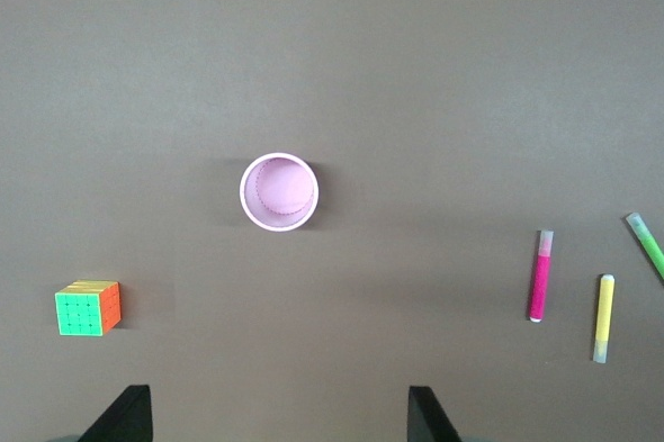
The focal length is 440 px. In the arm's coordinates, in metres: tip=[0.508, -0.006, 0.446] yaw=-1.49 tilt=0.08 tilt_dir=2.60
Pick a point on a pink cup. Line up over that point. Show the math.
Pink cup: at (279, 191)
Where the gripper would land: (314, 245)
Offset right in the picture: about -0.044 m
Offset up in the picture: about 0.075 m
Picture right, in the arm's axes = (cos(yaw), sin(yaw)) = (cos(-1.49), sin(-1.49)) = (0.081, -0.997)
Picture up, in the arm's axes = (-sin(yaw), cos(yaw)) = (0.997, 0.081)
Move = offset right * picture right + offset up * picture up = -0.044 * (0.081, -0.997) + 0.075 * (0.997, 0.081) = (0.071, 0.050) m
Target = tip + move = (0.508, -0.006) + (0.071, 0.050) = (0.579, 0.044) m
Distance to move = sqrt(0.071^2 + 0.050^2) = 0.087 m
Lined up already (within 0.02 m)? 0.087 >= 0.02, so no
